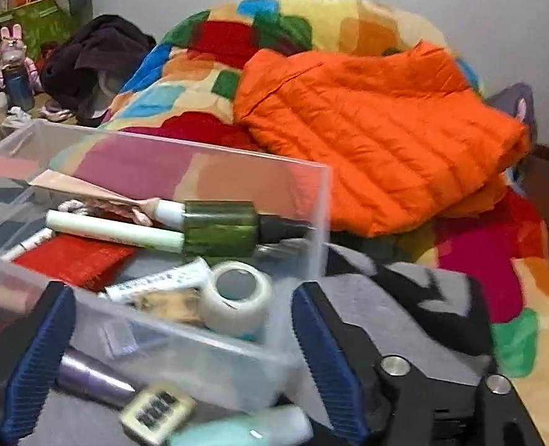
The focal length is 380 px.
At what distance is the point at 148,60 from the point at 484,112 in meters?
0.69

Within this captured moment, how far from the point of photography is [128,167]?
0.29 m

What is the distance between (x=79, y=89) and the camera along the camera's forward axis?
909mm

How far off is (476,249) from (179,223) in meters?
0.42

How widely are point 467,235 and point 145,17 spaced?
1.74 metres

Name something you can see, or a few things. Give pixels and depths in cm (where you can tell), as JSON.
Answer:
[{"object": "teal bottle", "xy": [241, 436], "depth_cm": 17.3}, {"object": "green bottle", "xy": [220, 225], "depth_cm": 26.8}, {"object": "orange jacket", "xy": [381, 135], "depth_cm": 49.7}, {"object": "clear plastic box", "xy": [316, 210]}]

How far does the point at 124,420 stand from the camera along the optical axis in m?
0.17

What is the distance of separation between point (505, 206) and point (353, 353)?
0.61 metres

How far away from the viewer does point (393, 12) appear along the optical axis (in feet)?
2.60

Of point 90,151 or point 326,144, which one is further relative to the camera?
point 326,144

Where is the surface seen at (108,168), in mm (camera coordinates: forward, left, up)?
(297, 138, 46)

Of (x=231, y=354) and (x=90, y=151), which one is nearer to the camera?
(x=231, y=354)

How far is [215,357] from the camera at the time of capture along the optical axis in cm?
16.1

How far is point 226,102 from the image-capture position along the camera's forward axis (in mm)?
682

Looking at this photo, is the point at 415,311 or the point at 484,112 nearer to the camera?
the point at 415,311

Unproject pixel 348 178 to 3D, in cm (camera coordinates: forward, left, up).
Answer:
(48.1, -9.5, 5.4)

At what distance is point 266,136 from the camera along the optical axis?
0.53 metres

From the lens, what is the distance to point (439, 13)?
1408 mm
